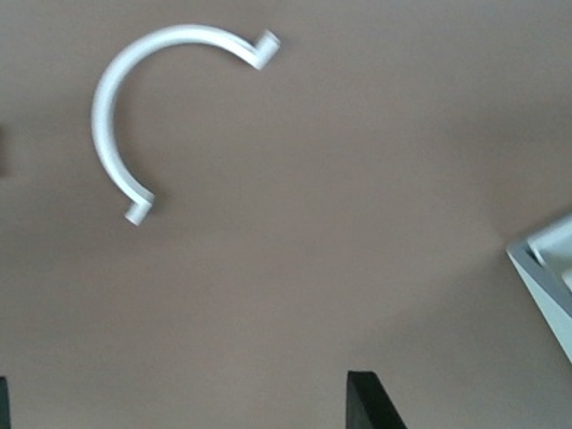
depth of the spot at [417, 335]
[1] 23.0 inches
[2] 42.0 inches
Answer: 1
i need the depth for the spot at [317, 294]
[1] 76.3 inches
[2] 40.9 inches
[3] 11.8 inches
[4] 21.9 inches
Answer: 4
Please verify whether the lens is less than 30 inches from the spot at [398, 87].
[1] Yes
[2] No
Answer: 1
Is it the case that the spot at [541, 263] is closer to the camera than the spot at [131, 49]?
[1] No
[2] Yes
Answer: 1
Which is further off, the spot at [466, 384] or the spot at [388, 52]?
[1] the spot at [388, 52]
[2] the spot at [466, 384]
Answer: 2
